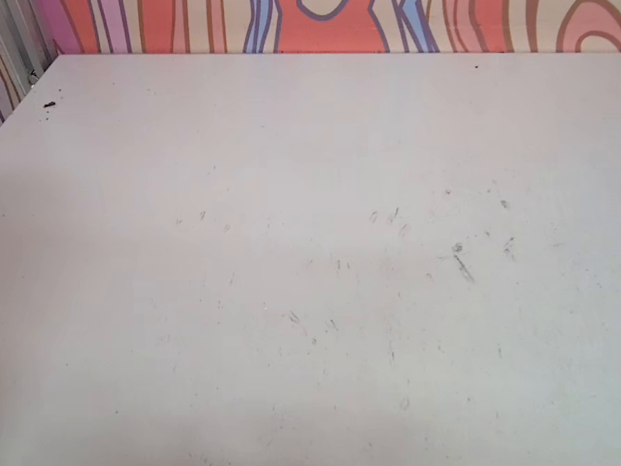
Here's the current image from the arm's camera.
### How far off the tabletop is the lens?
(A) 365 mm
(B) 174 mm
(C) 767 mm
B

